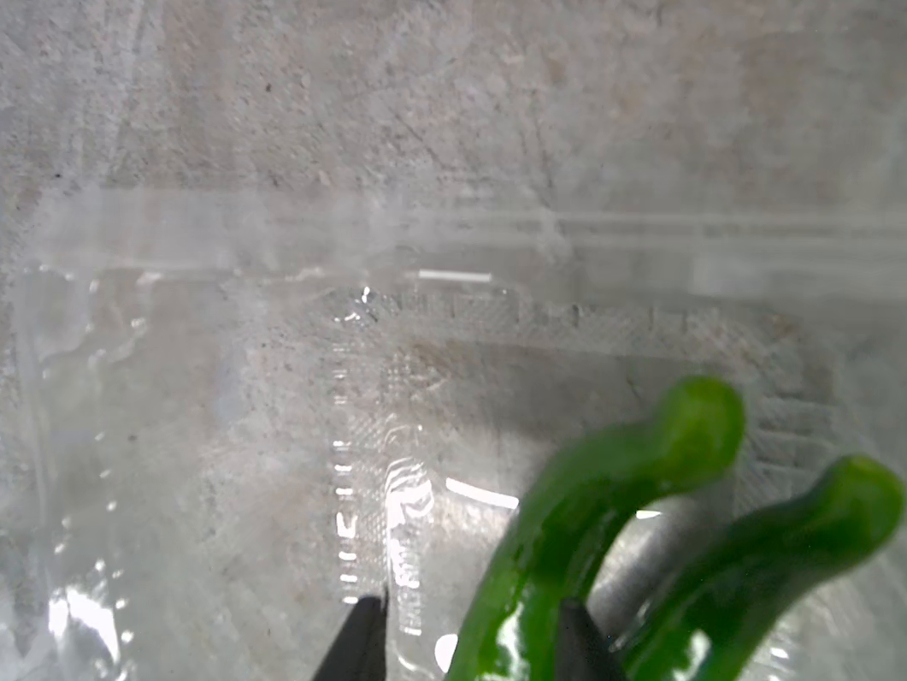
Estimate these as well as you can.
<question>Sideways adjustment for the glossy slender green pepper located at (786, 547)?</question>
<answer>5.2 centimeters to the right to line up with the glossy slender green pepper located at (786, 547).</answer>
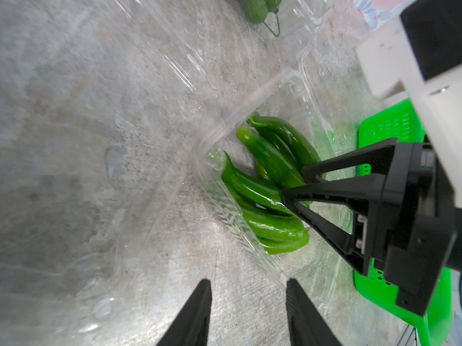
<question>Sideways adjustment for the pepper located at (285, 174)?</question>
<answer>3.4 centimeters to the right to line up with the pepper located at (285, 174).</answer>
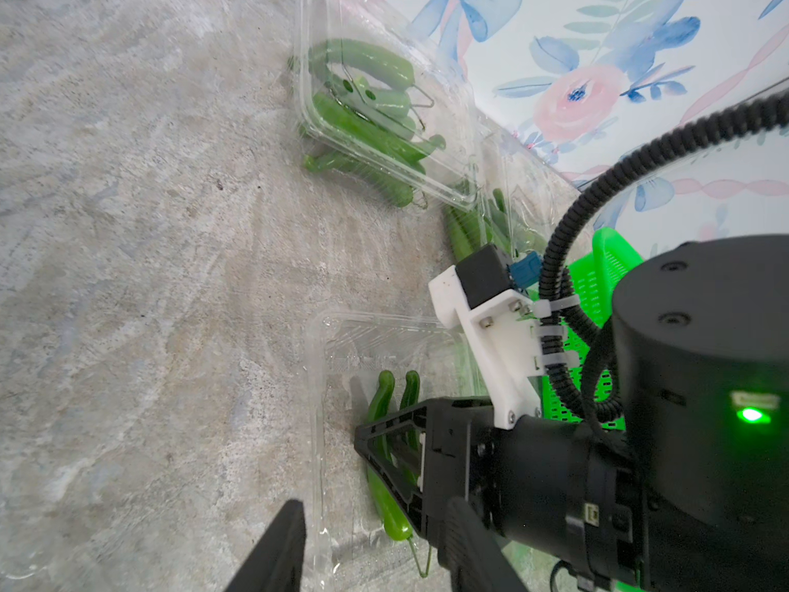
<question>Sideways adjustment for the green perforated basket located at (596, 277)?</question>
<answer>23.4 centimeters to the right to line up with the green perforated basket located at (596, 277).</answer>
